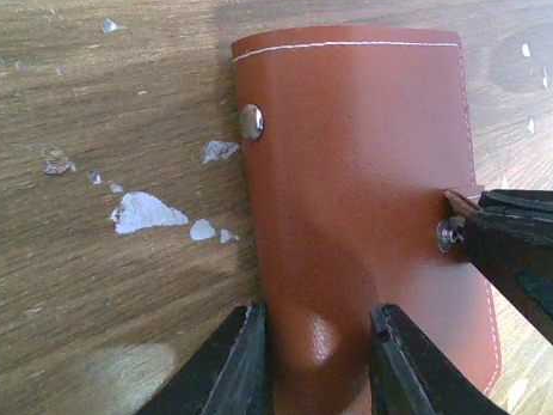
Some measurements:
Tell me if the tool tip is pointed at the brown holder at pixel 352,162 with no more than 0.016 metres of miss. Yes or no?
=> no
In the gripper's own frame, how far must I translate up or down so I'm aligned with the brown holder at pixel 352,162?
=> The TCP, moving up or down in the end effector's frame to center on the brown holder at pixel 352,162, needs to go 3.1 centimetres up.
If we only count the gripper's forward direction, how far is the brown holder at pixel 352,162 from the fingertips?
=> In the gripper's forward direction, the gap from the tips to the brown holder at pixel 352,162 measures 1.7 centimetres.
